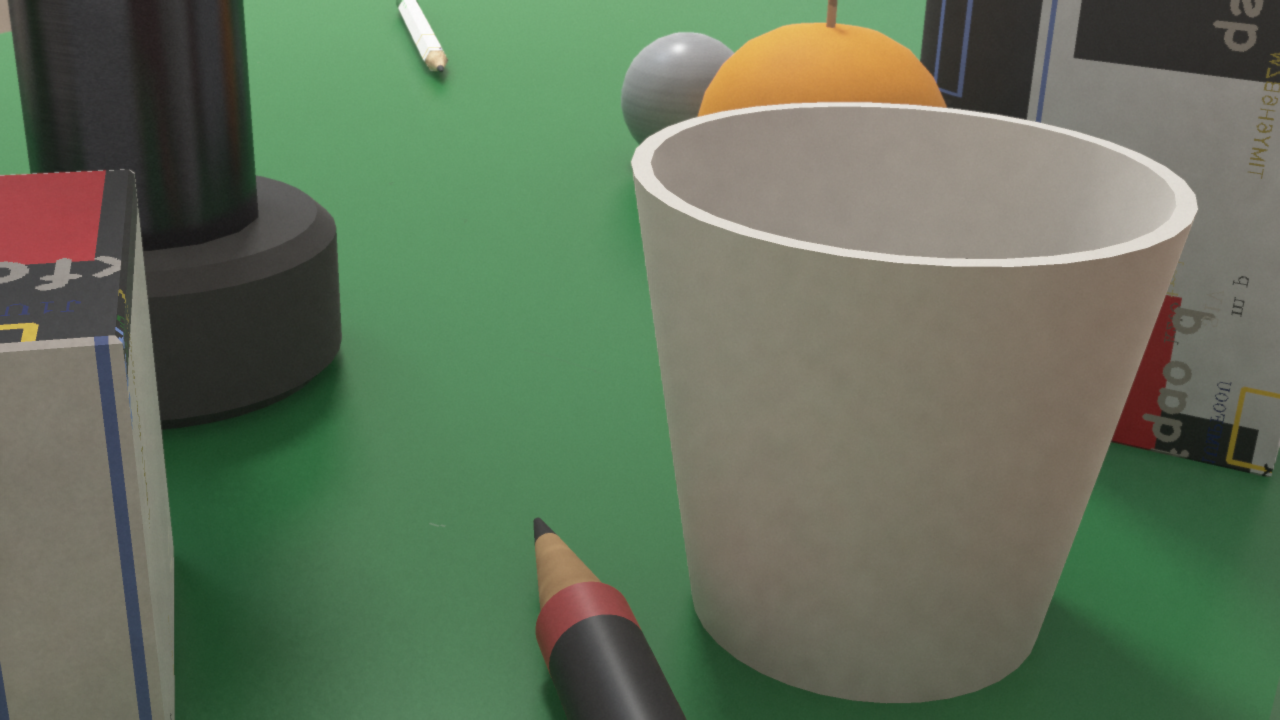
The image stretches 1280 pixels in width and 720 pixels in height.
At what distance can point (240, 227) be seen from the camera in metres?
0.330

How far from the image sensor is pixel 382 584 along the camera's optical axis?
26.8 cm

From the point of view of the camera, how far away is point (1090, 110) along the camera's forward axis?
0.306 metres

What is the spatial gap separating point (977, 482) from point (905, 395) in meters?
0.019

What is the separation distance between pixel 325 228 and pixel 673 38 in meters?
0.187

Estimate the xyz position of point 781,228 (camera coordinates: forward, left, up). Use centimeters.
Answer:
(27.6, -2.5, 2.4)

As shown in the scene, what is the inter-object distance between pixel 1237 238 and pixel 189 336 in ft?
0.686

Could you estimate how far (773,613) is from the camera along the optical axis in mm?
239

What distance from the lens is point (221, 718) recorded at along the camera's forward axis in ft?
0.763

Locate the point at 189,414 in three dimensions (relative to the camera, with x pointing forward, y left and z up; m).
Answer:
(0.317, 0.093, -0.011)

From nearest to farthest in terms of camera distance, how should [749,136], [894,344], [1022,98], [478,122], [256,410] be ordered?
1. [894,344]
2. [749,136]
3. [256,410]
4. [1022,98]
5. [478,122]

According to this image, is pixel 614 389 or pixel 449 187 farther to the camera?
pixel 449 187

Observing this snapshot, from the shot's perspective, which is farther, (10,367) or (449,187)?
(449,187)

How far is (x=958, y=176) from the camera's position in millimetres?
274

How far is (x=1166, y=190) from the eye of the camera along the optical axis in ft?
0.773

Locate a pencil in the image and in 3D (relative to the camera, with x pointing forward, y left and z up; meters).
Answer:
(422, 35), at (0.640, 0.090, 0.135)

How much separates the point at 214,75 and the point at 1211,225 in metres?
0.202

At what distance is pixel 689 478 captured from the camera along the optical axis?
0.800 feet
